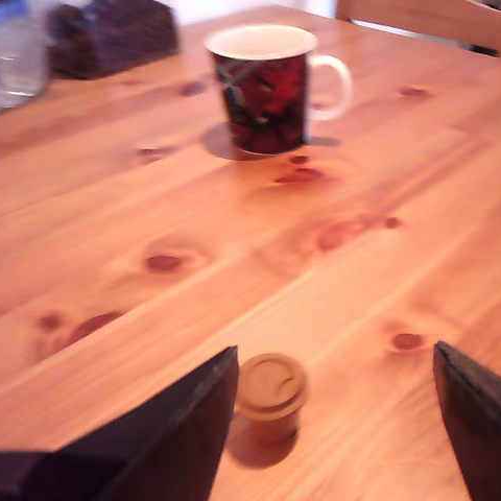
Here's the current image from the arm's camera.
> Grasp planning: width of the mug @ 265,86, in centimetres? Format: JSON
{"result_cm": 9.7}
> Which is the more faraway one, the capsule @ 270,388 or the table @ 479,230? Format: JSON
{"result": "table"}
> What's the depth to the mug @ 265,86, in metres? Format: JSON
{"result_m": 0.349}
